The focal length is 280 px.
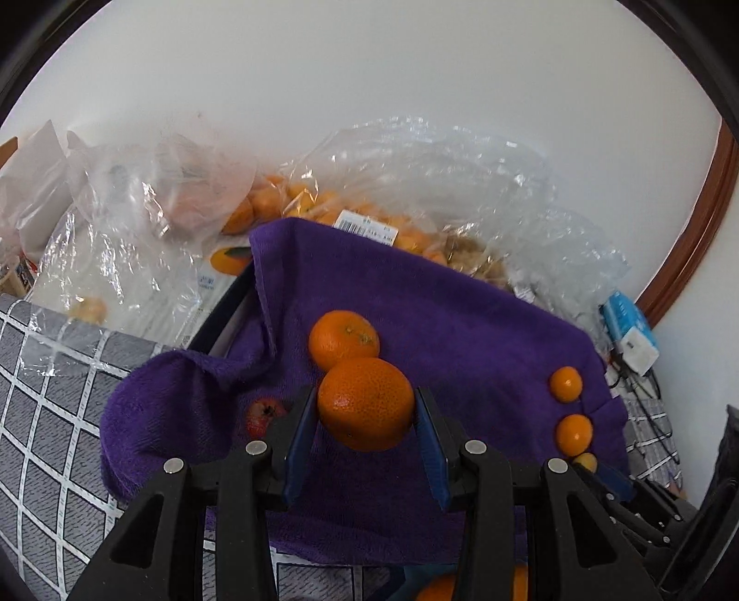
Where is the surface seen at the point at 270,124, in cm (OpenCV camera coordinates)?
(-11.3, -23.4, 26.5)

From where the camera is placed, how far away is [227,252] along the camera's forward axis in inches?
8.67

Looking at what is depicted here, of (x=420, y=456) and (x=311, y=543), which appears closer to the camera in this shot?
(x=311, y=543)

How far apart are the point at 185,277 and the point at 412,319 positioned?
168mm

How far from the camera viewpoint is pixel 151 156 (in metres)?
0.158

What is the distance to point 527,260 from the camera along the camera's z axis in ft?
0.891

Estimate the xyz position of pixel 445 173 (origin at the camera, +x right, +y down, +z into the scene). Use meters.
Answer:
(0.086, -0.159, 0.267)

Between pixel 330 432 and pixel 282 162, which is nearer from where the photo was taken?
pixel 330 432

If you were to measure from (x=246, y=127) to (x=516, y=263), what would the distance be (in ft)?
1.152

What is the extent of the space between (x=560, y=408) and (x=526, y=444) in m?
0.067

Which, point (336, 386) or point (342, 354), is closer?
point (336, 386)

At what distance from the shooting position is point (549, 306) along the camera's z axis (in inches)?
10.55

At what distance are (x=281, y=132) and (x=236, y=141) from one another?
0.197 ft

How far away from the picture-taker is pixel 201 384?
113mm

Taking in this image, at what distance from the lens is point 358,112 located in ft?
0.850

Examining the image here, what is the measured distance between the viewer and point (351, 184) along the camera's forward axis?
25.5 cm

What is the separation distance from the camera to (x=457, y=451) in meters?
0.075
